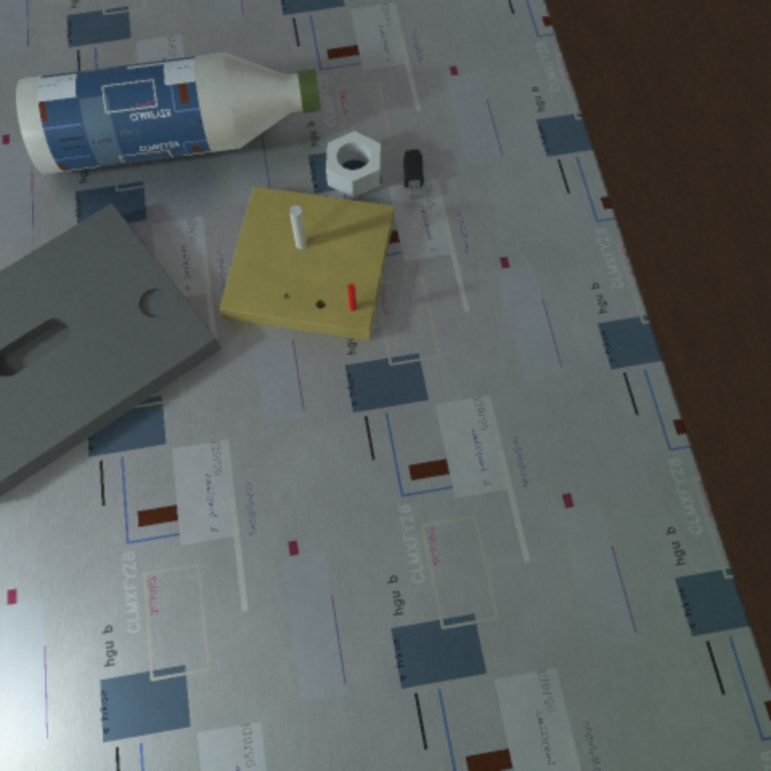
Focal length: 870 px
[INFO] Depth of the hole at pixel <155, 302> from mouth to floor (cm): 0.3
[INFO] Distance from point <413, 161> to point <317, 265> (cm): 11.0
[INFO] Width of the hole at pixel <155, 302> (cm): 2.2
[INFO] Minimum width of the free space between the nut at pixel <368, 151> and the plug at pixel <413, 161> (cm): 1.7
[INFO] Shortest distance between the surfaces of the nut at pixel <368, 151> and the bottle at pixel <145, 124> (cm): 2.4
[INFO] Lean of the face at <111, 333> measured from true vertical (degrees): 90
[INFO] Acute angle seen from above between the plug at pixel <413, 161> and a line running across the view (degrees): 88
